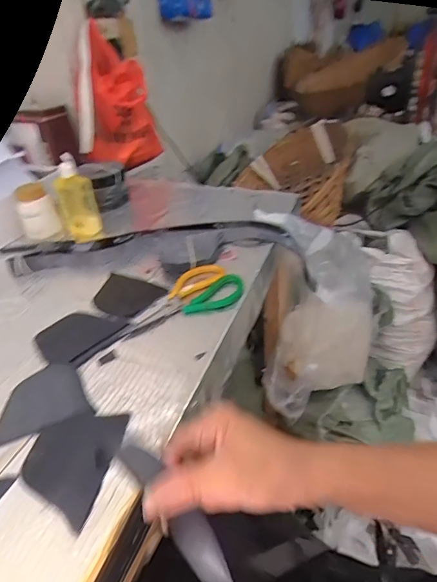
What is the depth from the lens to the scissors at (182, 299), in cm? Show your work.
Edge pixels: (125, 329), (243, 293)
Actual size across the view ≈ 18.0 cm
Size in pixels = √((243 − 125)² + (329 − 293)²) = 123 px
Focal length ≈ 380 px
Distance = focal length × actual size ÷ size in pixels = 380 × 18.0 ÷ 123 = 55.6 cm
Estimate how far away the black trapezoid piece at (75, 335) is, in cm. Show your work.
Edge pixels: (48, 363), (120, 319)
Actual size across the view ≈ 11.9 cm
Size in pixels = √((120 − 48)² + (363 − 319)²) = 84 px
Distance = focal length × actual size ÷ size in pixels = 380 × 11.9 ÷ 84 = 53.8 cm
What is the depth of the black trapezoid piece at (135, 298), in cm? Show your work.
Edge pixels: (105, 282), (163, 296)
Actual size across the view ≈ 9.3 cm
Size in pixels = √((163 − 105)² + (296 − 282)²) = 60 px
Distance = focal length × actual size ÷ size in pixels = 380 × 9.3 ÷ 60 = 58.9 cm
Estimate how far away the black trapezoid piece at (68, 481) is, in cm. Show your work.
Edge pixels: (128, 414), (76, 532)
Actual size across the view ≈ 13.0 cm
Size in pixels = √((128 − 76)² + (532 − 414)²) = 129 px
Distance = focal length × actual size ÷ size in pixels = 380 × 13.0 ÷ 129 = 38.3 cm
